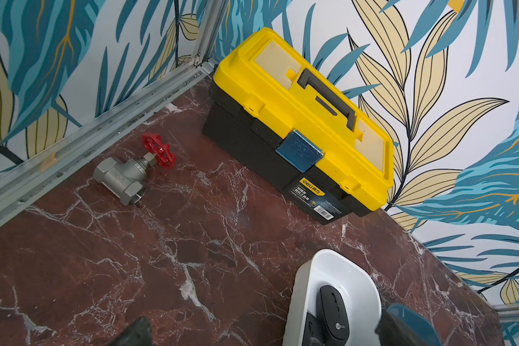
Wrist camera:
<question>Moving forward 32 cm along where it's aimed, does the hand stay short of the metal valve? Yes or no?</question>
<answer>No</answer>
<question>left/right distance from the fingertips to the metal valve
In centimetres, please.</question>
<answer>left 20.2</answer>
